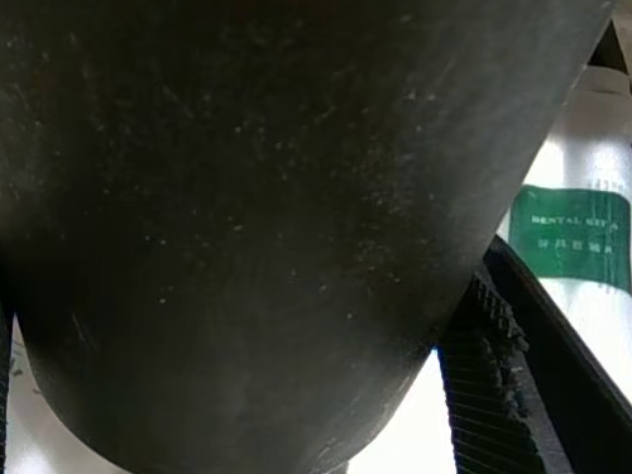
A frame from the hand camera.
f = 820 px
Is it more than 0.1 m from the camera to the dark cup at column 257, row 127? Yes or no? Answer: No.
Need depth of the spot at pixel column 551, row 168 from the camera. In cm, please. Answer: Somewhere near 22.4 cm.
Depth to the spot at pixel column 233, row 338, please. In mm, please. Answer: 93 mm.
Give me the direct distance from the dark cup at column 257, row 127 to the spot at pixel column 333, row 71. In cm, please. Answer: I'd say 0.8 cm.
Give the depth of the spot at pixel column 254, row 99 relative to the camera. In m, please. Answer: Approximately 0.067 m.
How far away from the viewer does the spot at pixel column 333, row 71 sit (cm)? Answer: It's roughly 6.6 cm from the lens.
